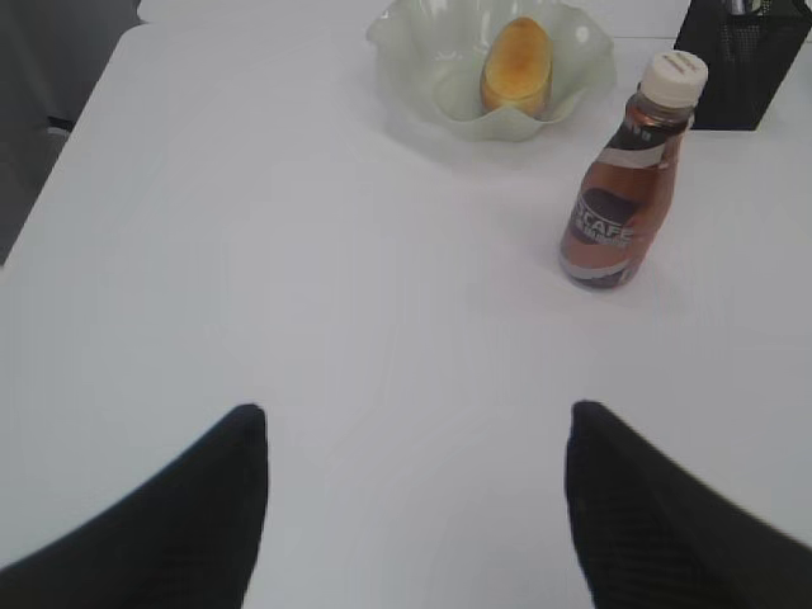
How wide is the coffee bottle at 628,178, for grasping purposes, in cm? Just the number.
4.8
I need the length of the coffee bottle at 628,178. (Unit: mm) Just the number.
159
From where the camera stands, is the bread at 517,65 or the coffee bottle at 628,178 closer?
coffee bottle
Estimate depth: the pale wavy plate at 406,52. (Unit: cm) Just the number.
55.3
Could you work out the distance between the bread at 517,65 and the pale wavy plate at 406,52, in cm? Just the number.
10.8
